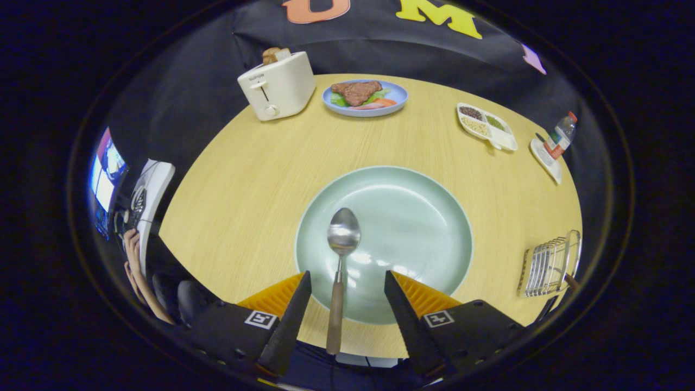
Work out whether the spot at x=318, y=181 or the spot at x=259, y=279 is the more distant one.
spot at x=318, y=181
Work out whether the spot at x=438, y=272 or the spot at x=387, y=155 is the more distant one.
spot at x=387, y=155
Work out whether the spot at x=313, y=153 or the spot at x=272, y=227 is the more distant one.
spot at x=313, y=153
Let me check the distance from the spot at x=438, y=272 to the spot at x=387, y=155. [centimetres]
21.4
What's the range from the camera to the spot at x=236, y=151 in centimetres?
31.6
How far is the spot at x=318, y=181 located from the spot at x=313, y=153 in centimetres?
6.9
